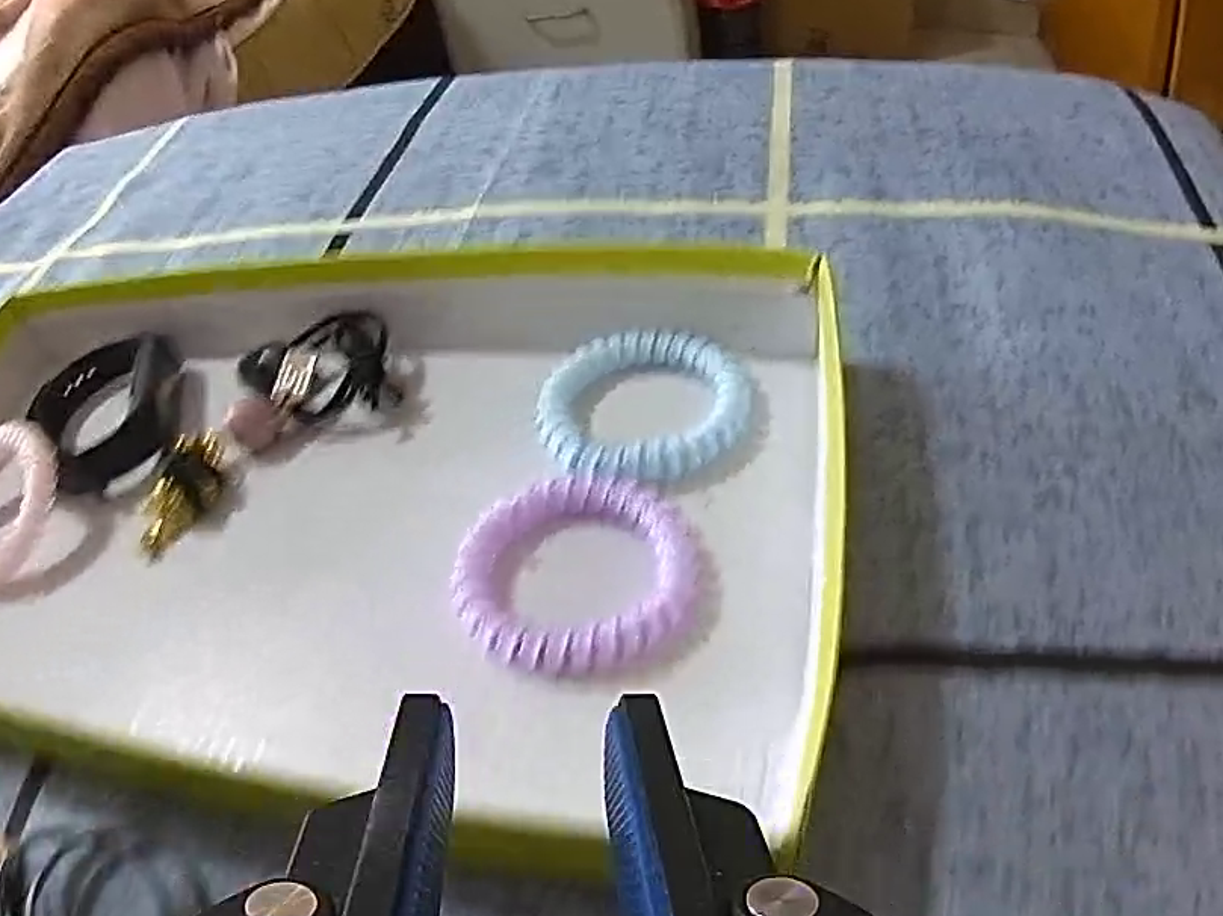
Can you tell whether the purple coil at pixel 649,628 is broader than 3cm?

yes

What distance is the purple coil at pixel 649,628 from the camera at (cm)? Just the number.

18.7

